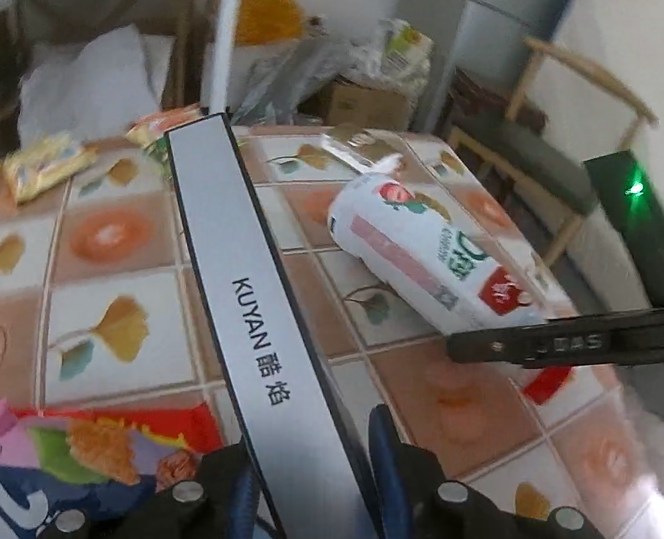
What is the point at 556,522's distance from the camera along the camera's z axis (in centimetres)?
6.0

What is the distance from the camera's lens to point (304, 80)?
1.19 meters

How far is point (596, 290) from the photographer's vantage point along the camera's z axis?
1.25 metres

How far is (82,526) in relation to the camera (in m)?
0.06

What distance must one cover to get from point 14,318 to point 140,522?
23.1 cm

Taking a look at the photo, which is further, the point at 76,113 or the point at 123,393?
the point at 76,113

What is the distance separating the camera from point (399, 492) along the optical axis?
7.6cm

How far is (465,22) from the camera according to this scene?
1371mm

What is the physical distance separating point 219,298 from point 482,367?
0.732ft

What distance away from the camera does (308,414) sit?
9.4 cm

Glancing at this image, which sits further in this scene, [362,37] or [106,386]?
[362,37]

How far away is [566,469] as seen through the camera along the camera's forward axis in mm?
214

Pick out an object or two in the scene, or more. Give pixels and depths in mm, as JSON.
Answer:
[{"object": "flat silver KUYAN box", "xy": [262, 330], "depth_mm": 101}, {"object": "bottle", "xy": [435, 259], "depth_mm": 244}, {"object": "chair", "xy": [551, 155], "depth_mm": 951}]

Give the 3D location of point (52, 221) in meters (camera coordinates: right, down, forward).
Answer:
(-0.239, -0.050, 0.276)

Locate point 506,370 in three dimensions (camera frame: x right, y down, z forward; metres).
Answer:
(0.130, 0.071, 0.264)

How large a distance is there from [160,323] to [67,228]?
139mm

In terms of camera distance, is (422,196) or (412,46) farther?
(412,46)

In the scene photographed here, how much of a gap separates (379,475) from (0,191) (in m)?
0.43
